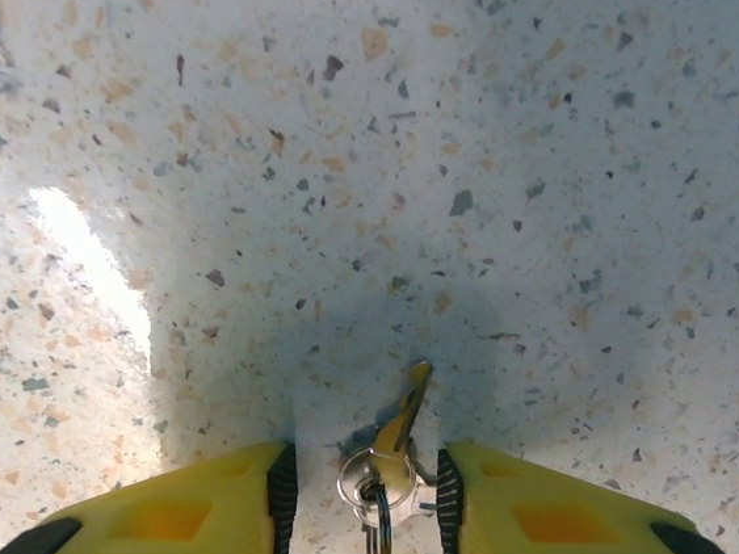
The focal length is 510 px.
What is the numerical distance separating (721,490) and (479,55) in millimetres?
101

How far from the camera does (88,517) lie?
0.06m

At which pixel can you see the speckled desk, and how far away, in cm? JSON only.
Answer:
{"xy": [502, 122], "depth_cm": 7.7}

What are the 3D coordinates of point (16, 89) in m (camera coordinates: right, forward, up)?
(-0.048, 0.067, 0.025)

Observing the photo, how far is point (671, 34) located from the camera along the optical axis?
0.08 meters

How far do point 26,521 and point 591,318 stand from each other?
107mm

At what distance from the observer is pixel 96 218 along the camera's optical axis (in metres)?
0.07

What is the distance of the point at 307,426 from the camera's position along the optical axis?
0.09 metres

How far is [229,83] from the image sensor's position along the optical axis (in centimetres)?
7.1

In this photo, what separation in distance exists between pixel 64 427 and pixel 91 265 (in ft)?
0.10

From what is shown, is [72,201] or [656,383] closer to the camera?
[72,201]

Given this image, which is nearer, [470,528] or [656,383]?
[470,528]

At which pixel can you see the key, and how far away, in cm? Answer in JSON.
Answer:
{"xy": [399, 418], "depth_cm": 9.0}

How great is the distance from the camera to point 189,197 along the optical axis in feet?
0.24

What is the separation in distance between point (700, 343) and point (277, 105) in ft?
0.28

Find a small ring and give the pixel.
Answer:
[378,516]

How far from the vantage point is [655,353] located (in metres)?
0.09

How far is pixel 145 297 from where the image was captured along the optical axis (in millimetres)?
79

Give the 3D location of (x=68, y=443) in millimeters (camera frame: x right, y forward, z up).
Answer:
(-51, 85, -28)
